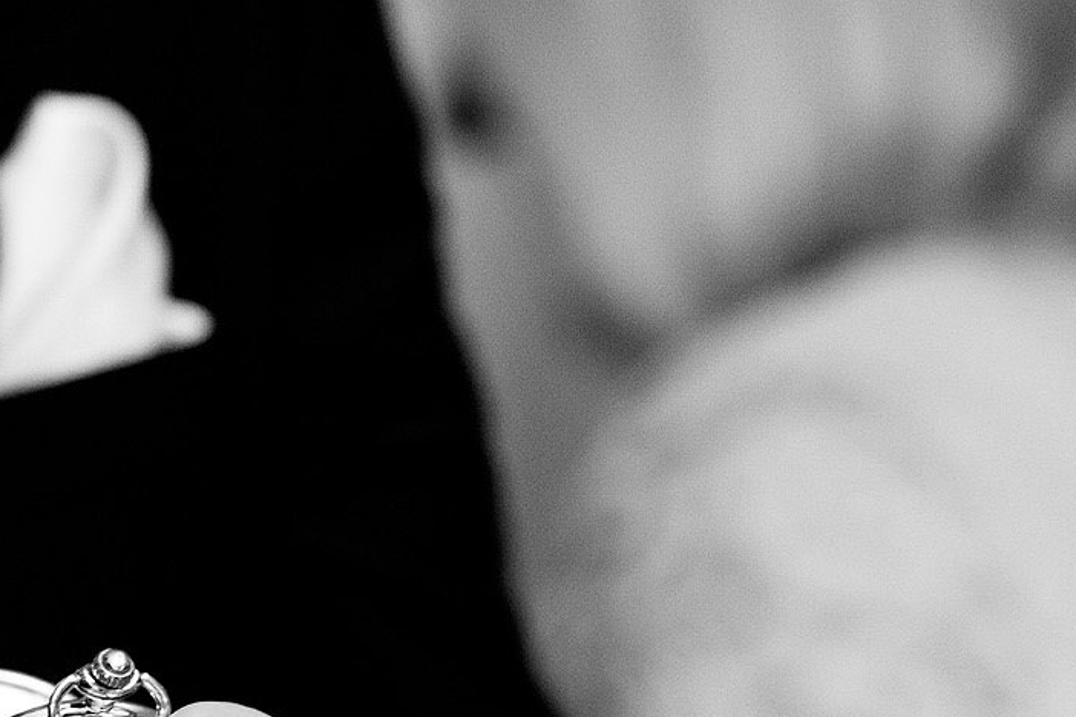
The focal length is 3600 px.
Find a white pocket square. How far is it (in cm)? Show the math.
Pixel: (77, 253)
Opposite edges: (77, 97), (77, 376)
Span in pixels = 376 − 97 = 279 px
Physical span ≈ 6.5 cm
Depth = focal length × physical span ÷ span in pixels = 3600 × 6.5 ÷ 279 = 83.9 cm
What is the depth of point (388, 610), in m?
0.885
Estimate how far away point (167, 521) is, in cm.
81.0
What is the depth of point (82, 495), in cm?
80.1
